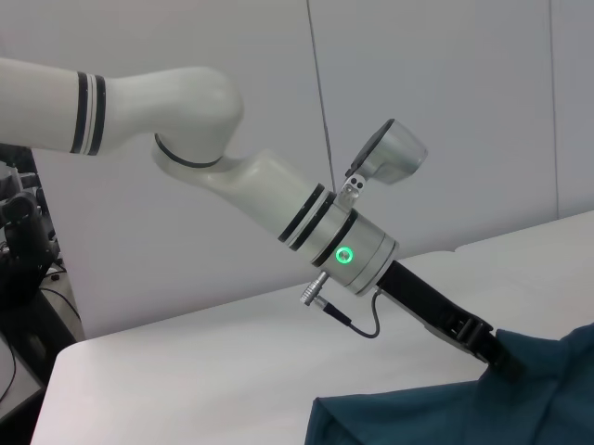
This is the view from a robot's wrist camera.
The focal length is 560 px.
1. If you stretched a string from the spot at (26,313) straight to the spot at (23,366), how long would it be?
15 centimeters
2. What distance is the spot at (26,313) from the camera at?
159 centimeters
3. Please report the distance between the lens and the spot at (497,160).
88 centimeters
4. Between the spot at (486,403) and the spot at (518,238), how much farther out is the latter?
39 centimeters
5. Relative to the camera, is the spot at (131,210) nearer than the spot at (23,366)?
yes
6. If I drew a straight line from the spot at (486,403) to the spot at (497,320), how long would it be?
16 centimeters
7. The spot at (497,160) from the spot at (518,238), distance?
13 centimeters
